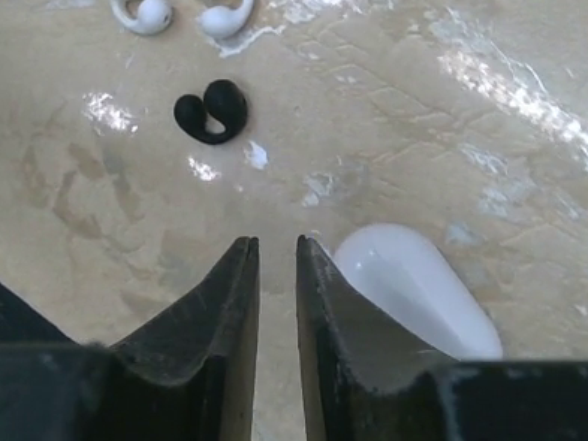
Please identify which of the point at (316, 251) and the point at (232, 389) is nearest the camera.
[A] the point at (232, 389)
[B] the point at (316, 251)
A
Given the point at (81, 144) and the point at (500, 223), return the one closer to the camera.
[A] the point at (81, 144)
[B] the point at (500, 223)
B
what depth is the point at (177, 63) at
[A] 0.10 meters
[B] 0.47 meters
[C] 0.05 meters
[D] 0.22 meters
D
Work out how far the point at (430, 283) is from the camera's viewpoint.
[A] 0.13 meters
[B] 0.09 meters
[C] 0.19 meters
C
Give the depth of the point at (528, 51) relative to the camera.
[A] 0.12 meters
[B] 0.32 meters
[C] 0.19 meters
C
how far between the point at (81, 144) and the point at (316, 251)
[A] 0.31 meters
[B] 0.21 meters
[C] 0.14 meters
C
